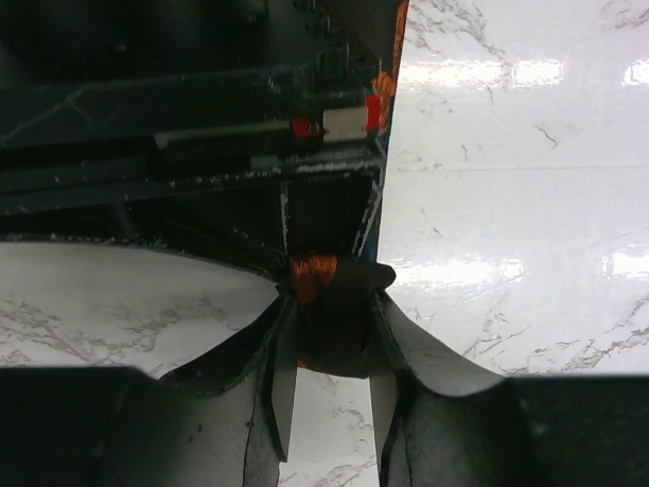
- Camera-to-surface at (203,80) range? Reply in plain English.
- Relative to the camera, the surface at (203,80) sits at a depth of 7.3 cm.
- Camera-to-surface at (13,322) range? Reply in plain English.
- Relative to the camera, the surface at (13,322) sits at a depth of 18.1 cm.
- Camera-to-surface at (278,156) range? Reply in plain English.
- Relative to the camera, the surface at (278,156) sits at a depth of 9.1 cm.
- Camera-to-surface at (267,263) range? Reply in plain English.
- Relative to the camera, the surface at (267,263) sits at a depth of 13.7 cm.
